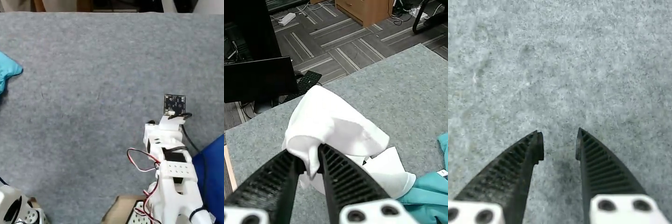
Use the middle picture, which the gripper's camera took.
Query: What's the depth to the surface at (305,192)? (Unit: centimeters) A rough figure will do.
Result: Roughly 40 cm
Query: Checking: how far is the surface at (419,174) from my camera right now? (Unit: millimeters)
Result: Roughly 396 mm
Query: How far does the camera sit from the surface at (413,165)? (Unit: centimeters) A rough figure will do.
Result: Roughly 41 cm
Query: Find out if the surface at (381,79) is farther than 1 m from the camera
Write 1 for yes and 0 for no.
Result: 0
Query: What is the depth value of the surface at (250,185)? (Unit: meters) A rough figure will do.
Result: Roughly 0.09 m
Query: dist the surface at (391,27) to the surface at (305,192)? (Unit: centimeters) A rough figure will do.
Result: Roughly 174 cm
